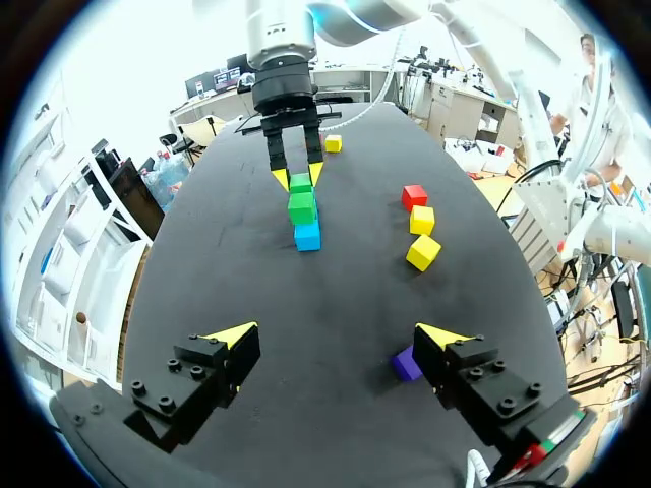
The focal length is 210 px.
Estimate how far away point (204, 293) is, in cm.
25.6
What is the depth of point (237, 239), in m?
0.310
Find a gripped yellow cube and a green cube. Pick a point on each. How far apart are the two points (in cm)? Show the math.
Gripped yellow cube: pixel (333, 141), depth ≈ 42.9 cm
Green cube: pixel (301, 205), depth ≈ 25.8 cm
Difference across the image ≈ 18.6 cm
Depth difference = 42.9 − 25.8 = 17.1 cm
Distance = √(difference across the image² + depth difference²) = √(18.6² + 17.1²) = 25.3 cm
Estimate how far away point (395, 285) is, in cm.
25.4
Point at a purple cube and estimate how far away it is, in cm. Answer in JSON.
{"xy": [405, 366], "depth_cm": 17.0}
